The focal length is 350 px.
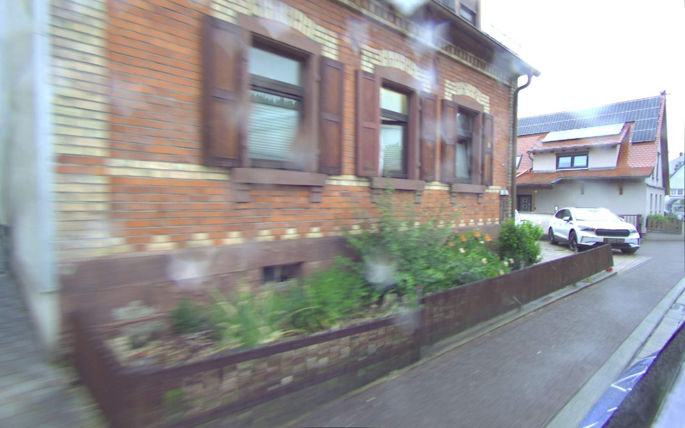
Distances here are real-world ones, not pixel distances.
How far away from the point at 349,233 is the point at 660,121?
2428cm

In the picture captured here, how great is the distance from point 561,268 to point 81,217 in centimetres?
634

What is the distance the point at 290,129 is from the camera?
4.78 meters

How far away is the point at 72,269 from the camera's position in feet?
9.97

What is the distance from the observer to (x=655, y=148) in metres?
19.6

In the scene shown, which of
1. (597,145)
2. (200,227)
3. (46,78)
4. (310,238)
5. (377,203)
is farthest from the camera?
(597,145)

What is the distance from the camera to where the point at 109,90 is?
324 centimetres

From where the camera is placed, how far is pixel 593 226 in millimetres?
11999

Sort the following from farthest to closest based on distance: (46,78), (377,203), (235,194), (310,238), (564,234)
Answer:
(564,234)
(377,203)
(310,238)
(235,194)
(46,78)

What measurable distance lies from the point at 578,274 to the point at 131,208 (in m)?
6.89

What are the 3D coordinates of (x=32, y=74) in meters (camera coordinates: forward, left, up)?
(2.79, 2.41, 1.03)

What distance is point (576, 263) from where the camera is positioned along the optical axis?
603 centimetres

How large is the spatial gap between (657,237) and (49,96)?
25001 mm

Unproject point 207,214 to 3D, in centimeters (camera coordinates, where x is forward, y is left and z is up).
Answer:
(385, 142, -5)

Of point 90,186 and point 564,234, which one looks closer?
point 90,186

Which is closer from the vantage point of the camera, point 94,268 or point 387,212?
point 94,268

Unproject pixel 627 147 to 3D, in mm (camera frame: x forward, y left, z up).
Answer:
(20681, -16905, 3527)

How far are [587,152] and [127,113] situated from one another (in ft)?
82.9

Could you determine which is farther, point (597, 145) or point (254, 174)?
point (597, 145)

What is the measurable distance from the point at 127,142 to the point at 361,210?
122 inches

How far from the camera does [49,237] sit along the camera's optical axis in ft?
9.50

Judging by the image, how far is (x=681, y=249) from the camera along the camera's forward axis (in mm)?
13018

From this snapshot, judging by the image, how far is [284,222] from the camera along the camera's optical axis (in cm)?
451
